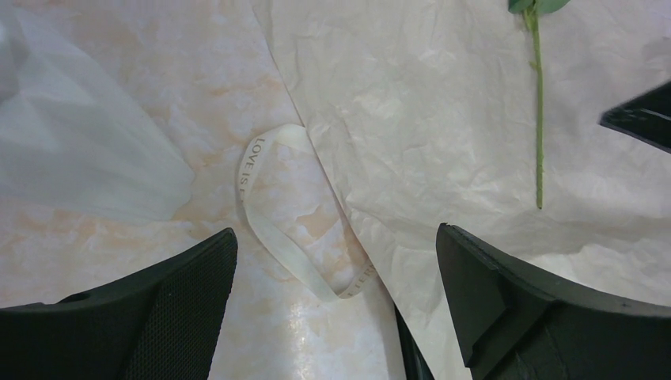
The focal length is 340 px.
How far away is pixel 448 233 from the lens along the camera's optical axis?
5.44 inches

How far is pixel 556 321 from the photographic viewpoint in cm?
6.8

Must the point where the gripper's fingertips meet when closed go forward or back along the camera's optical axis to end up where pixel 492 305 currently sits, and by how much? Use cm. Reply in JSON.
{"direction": "back", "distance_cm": 5.2}

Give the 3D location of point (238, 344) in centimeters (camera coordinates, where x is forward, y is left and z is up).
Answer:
(31.5, 9.5, -14.3)

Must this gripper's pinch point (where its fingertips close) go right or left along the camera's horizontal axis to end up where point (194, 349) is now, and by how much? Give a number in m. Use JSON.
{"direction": "left", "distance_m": 0.045}

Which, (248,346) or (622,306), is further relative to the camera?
(248,346)

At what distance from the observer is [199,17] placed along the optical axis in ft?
1.20

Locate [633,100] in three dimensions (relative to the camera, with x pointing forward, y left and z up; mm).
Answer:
(300, -260, 79)

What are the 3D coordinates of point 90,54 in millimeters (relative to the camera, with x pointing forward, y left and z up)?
(337, 250, 135)

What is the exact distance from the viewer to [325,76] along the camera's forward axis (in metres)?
0.38

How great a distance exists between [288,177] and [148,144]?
0.15m

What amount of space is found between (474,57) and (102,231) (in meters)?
0.45

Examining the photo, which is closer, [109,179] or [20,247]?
[109,179]

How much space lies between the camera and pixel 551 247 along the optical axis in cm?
35.7

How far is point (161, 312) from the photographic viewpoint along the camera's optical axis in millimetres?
85

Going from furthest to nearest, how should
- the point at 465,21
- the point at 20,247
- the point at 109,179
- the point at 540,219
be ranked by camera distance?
the point at 465,21
the point at 540,219
the point at 20,247
the point at 109,179

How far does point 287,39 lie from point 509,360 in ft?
1.22

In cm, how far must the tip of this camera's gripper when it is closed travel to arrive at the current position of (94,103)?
12.4

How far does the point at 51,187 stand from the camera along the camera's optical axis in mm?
158

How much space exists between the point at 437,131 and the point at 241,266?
0.26 m

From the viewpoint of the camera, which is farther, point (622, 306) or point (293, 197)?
point (293, 197)

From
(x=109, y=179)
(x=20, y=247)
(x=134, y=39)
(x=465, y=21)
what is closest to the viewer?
(x=109, y=179)

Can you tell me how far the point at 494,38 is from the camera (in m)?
0.43

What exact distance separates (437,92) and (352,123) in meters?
0.11

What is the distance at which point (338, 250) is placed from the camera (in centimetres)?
34.7

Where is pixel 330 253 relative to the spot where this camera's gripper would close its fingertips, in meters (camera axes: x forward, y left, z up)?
(0.196, 0.011, -0.045)

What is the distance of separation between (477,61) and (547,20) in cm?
13.2
